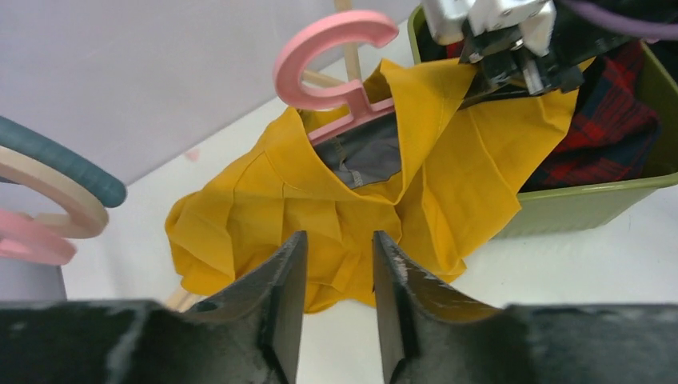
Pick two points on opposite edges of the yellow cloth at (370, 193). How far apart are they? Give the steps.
Physical size ≈ 48.9 cm
Edges: (183, 287), (575, 92)
Apparent size = √((575 - 183)² + (287 - 92)²) = 438 px
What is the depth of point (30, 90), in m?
0.486
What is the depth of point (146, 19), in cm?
50.7
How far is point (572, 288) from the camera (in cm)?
45.6
